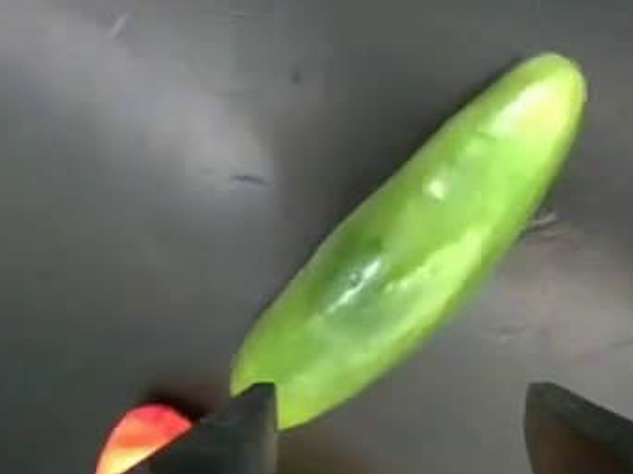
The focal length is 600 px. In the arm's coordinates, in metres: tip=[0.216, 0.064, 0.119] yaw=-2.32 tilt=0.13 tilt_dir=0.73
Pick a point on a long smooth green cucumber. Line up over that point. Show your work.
Long smooth green cucumber: at (409, 239)
Going straight down, the gripper lands at: (429, 278)
Gap right in the image ≈ -0.006 m
Gap up in the image ≈ 0.012 m
Image right, in the arm's axes = (cos(yaw), sin(yaw)) = (cos(-2.32), sin(-2.32)) = (-0.681, -0.732)
Image up, in the arm's axes = (-sin(yaw), cos(yaw)) = (0.732, -0.681)
Move = gap right × image right + gap up × image up = -0.006 × (-0.681, -0.732) + 0.012 × (0.732, -0.681) = (0.013, -0.004) m
Goal = tip + move = (0.216, 0.064) + (0.013, -0.004) = (0.229, 0.060) m
Length of the move = √(0.013² + (-0.004)²) = 0.014 m
Lined up before the move (within 0.02 m)? 0.014 < 0.02, so yes
